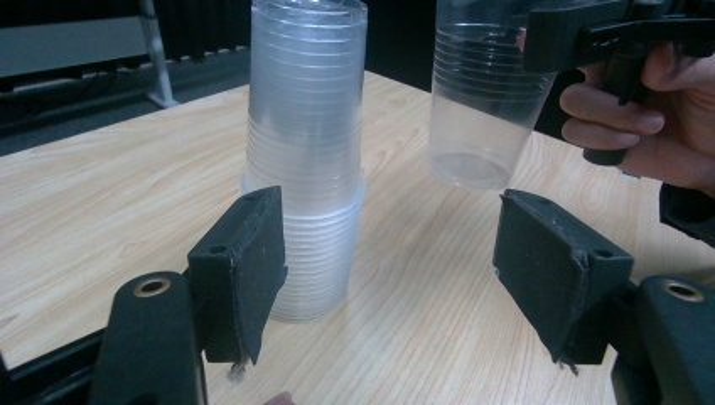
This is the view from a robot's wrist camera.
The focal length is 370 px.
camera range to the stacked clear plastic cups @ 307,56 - 15.0 centimeters
